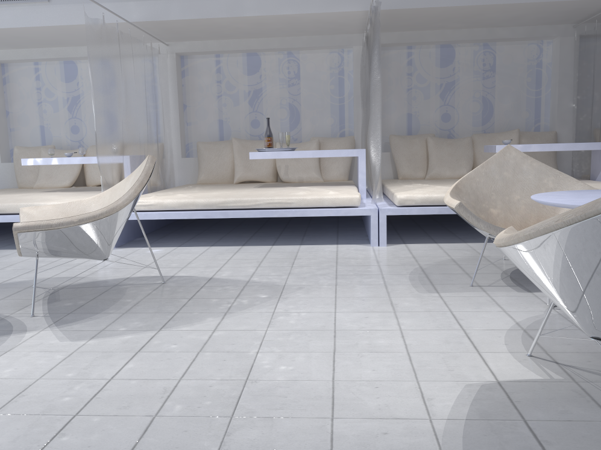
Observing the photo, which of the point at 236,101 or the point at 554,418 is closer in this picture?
the point at 554,418

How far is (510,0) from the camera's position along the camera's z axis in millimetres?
4770

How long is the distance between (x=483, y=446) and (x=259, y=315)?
4.33 feet

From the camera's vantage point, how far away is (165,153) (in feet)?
19.4

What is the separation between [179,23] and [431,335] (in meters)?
4.17

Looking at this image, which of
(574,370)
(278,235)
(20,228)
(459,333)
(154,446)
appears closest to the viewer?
(154,446)

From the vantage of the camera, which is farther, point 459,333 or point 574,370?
point 459,333

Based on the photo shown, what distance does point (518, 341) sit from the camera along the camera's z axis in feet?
6.83

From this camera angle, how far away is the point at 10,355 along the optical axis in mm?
2084

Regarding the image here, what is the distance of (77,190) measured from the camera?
5545mm

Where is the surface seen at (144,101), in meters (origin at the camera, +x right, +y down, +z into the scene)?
(-1.54, -1.22, 5.27)

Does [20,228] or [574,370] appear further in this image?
[20,228]

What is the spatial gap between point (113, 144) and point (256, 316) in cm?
268

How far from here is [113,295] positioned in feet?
9.62

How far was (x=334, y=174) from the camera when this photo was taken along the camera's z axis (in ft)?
19.5

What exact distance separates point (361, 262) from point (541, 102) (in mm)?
3725

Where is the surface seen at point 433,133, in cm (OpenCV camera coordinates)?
(153, -105, 615)

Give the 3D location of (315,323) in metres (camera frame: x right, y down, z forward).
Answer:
(0.07, 0.44, 2.37)

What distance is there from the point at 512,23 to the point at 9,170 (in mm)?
5914

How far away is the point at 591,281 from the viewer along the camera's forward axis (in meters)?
1.40

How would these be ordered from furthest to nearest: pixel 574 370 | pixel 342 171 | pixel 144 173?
pixel 342 171
pixel 144 173
pixel 574 370

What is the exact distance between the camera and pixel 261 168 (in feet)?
19.6

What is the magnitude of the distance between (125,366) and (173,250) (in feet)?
7.58
